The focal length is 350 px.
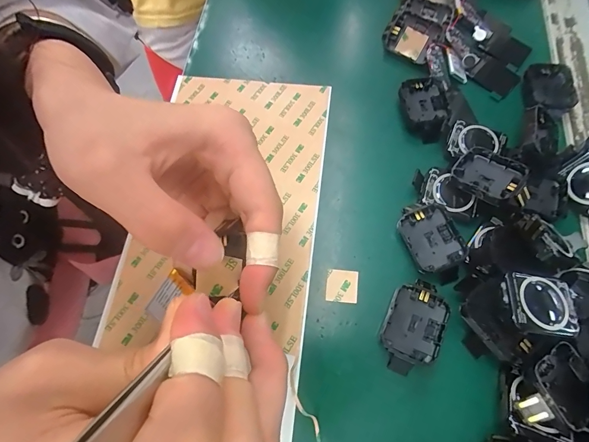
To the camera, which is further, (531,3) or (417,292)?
(531,3)

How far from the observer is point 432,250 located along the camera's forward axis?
213 millimetres

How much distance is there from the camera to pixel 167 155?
5.54 inches

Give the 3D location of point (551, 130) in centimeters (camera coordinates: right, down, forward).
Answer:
(18.7, -6.6, 23.8)

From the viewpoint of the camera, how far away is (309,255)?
0.738 ft

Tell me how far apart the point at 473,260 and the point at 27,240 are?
301 mm

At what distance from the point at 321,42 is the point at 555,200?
1.246 ft

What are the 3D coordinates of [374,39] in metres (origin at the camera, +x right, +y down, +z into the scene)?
(0.094, -0.211, 0.397)

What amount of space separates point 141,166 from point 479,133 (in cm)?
22.6

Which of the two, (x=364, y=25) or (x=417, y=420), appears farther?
(x=364, y=25)

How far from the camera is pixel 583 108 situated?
24.6 centimetres

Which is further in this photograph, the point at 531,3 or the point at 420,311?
the point at 531,3

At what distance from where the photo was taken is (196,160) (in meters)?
0.170

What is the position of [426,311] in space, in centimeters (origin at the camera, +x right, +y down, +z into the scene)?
(7.9, 5.4, 20.0)

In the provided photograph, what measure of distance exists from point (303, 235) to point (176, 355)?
0.465 feet

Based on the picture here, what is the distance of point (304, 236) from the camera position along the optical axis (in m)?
0.230

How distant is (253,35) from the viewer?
0.572 metres

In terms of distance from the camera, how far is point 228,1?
0.567m

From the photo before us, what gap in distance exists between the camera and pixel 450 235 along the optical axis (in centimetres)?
21.3

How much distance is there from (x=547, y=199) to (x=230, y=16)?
0.554m

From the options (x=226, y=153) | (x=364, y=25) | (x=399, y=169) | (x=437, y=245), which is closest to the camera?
(x=226, y=153)

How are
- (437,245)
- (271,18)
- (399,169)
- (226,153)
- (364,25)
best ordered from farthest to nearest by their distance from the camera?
(271,18) > (364,25) > (399,169) > (437,245) > (226,153)

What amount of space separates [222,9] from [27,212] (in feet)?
1.561
